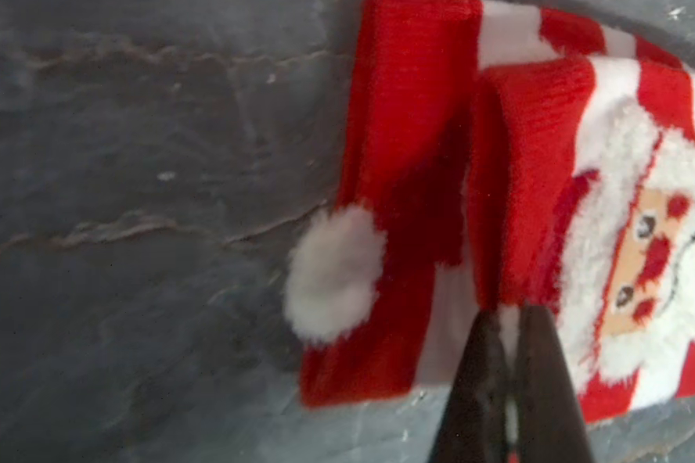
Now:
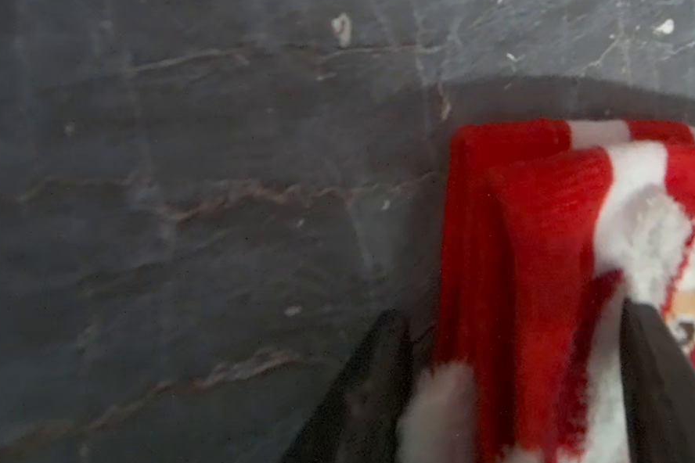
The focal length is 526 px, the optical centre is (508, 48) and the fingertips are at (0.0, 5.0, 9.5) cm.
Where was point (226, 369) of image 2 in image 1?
[90, 229]
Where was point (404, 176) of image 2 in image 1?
[291, 51]
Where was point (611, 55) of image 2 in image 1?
out of view
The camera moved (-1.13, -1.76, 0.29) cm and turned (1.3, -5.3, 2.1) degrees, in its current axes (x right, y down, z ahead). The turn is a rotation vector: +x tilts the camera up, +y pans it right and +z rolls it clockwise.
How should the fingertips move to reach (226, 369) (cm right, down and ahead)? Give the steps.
Same point in image 1: (90, 229)
Lens distortion: small
Without the rotation = (90, 229) rotated by (-1.3, 5.3, -2.1) degrees = (168, 244)
Disparity in y = 244 − 369 = -125 px
Pixels from centre = 244 − 48 = 196 px
Depth = (focal length × move down − pixels from centre × move ahead) ÷ disparity = (526 × (-1.76) − 196 × 0.29) ÷ (-125) = (-925.76 − 56.84) ÷ (-125) = -982.6 ÷ (-125) = 7.9 cm
Right of the camera ≈ -4.2 cm
Down from the camera ≈ 4.5 cm
From the fingertips = (right, down, depth) − fingertips = (-4.2, 4.5, 7.9) − (0.0, 5.0, 9.5) = (-4.2, -0.5, -1.6) cm
If I closed now, would that point be between the fingertips? maybe
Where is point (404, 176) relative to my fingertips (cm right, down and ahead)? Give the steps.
Same point in image 1: (291, 51)
Lens distortion: small, but non-square pixels can throw off triangulation
Depth by eye ≈ 9.6 cm
Right of the camera = (x − centre x) × depth ÷ focal length = (404 − 508) × 9.6 ÷ 526 = -1.9 cm
Down from the camera = (y − centre y) × depth ÷ focal length = (176 − 48) × 9.6 ÷ 526 = 2.3 cm
From the fingertips = (right, down, depth) − fingertips = (-1.9, 2.3, 9.6) − (0.0, 5.0, 9.5) = (-1.9, -2.7, 0.1) cm
If I closed now, would that point be between the fingertips? no
